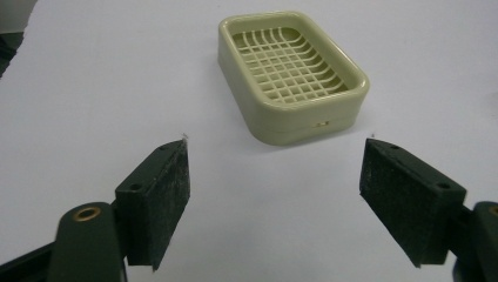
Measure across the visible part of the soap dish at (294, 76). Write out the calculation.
Real span ≈ 9.1 cm
Edge pixels: (233, 97), (339, 49)
Span in pixels = √((339 - 233)² + (97 - 49)²) = 116 px
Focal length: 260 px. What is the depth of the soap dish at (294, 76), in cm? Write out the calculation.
Depth = focal length · real span / span in pixels = 260 · 9.1 / 116 = 20.4 cm
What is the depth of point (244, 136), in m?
0.18
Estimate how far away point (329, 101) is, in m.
0.16
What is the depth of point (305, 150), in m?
0.18
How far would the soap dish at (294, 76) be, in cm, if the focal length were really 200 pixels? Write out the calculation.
Depth = focal length · real span / span in pixels = 200 · 9.1 / 116 = 15.7 cm
